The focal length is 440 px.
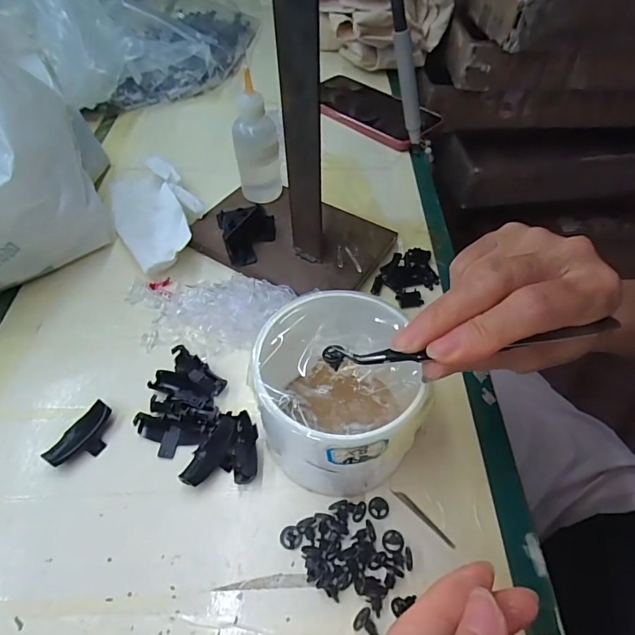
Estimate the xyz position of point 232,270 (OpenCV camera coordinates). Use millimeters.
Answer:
(-66, -37, 344)

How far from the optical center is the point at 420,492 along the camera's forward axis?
0.240 meters

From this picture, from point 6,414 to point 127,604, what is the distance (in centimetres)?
13.9

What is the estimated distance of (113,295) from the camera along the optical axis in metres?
0.331

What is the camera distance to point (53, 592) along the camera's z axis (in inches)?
8.31

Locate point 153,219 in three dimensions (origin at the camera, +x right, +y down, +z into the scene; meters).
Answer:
(-0.132, -0.079, 0.355)

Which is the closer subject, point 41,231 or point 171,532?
point 171,532

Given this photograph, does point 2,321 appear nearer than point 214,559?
No

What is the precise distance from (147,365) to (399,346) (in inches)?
7.03

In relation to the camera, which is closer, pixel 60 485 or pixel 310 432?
pixel 310 432

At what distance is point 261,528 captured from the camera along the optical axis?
8.98 inches

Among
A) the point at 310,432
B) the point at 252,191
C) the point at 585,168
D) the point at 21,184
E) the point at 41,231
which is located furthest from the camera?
the point at 585,168

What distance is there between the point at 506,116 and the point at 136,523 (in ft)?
1.891

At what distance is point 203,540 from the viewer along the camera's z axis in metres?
0.225

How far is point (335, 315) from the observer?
0.752ft

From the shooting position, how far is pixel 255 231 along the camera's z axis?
35.2 centimetres

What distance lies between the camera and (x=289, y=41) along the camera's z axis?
22.6cm

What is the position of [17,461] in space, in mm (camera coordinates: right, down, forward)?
(-170, 82, 250)

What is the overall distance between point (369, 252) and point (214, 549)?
228 millimetres

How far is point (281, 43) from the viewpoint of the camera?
0.754ft

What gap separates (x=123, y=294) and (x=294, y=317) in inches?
6.73

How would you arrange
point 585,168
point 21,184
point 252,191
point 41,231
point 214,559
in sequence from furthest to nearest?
1. point 585,168
2. point 252,191
3. point 41,231
4. point 21,184
5. point 214,559

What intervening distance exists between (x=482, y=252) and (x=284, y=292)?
14.4 centimetres
